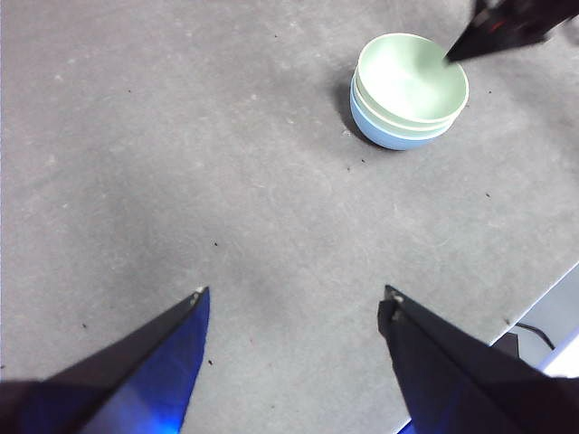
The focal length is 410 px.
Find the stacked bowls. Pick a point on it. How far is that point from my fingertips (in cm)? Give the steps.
Where the fingertips would meet: pixel (296, 300), depth ≈ 13.3 cm
Stacked bowls: pixel (408, 90), depth ≈ 54.7 cm
Forward = object depth - fingertip depth = 54.7 - 13.3 = 41.4 cm
Right of the fingertips ≈ 14.9 cm
Down from the fingertips ≈ -19.6 cm
Distance = sqrt(forward^2 + right^2 + down^2) = sqrt(41.4^2 + 14.9^2 + (-19.6)^2) = 48.2 cm
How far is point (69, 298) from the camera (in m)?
0.401
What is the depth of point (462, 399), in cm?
8.3
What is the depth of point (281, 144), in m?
0.522
